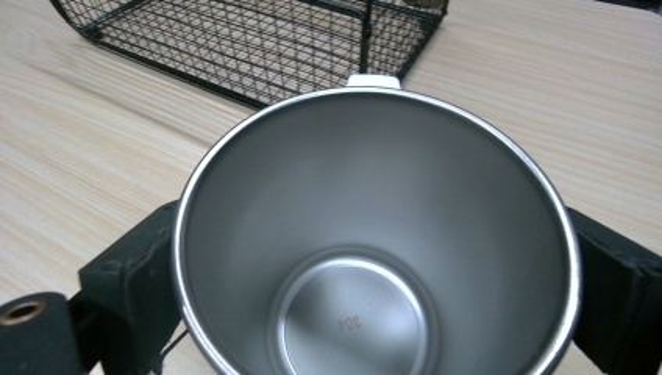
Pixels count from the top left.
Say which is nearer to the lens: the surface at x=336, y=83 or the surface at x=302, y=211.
The surface at x=302, y=211, I think.
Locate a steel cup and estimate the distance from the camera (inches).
x=375, y=235, 4.0 inches
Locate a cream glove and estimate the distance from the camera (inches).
I'd need a view that shows the cream glove, and this one doesn't.
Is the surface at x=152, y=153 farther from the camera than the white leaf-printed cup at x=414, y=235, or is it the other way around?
I don't see the white leaf-printed cup anywhere in the frame.
